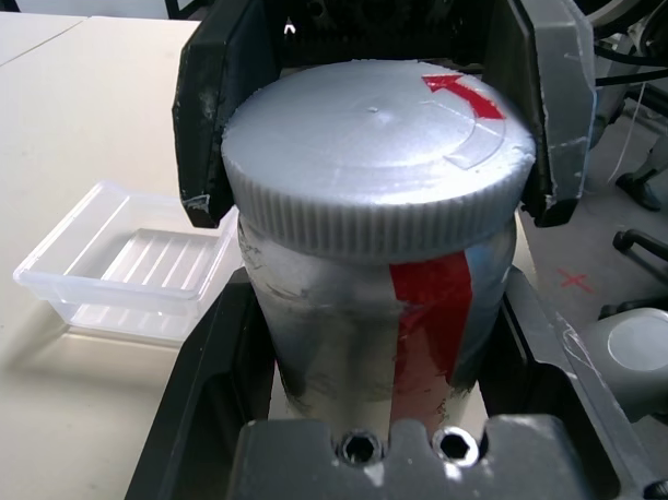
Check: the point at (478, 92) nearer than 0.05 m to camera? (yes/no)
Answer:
no
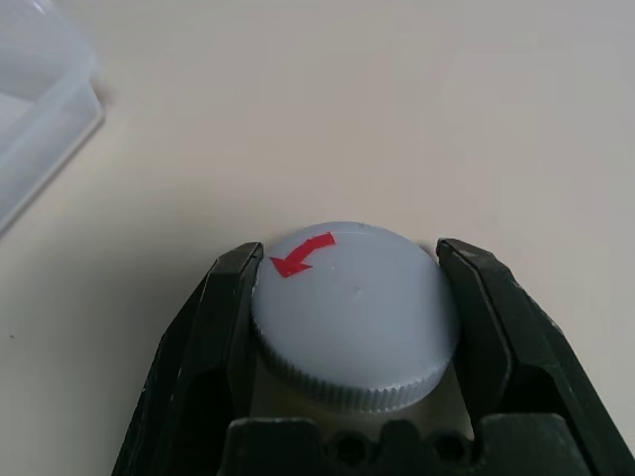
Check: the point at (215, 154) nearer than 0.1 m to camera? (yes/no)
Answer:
no
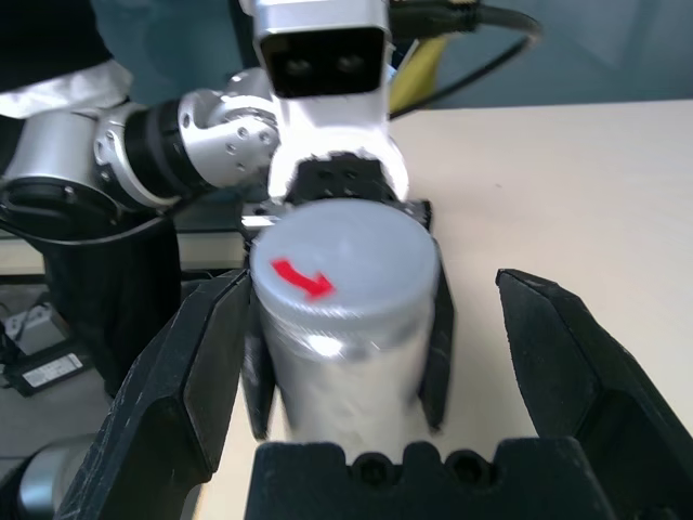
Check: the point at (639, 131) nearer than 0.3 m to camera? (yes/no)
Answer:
no
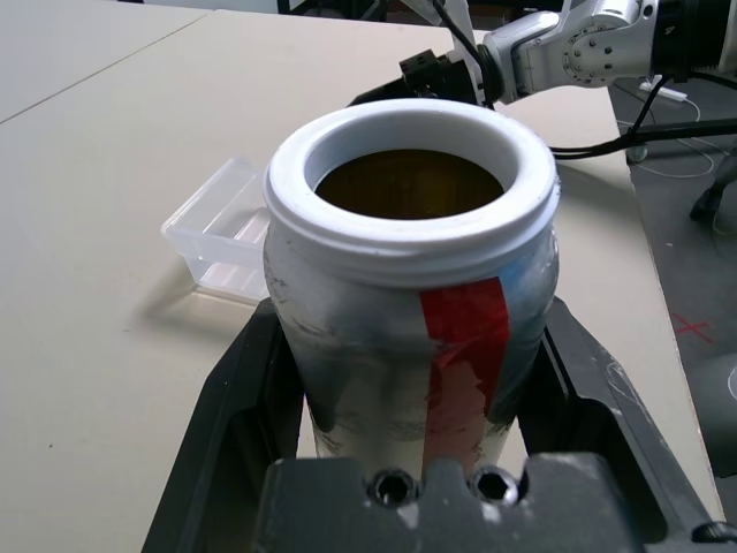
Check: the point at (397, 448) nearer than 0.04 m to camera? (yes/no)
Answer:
no
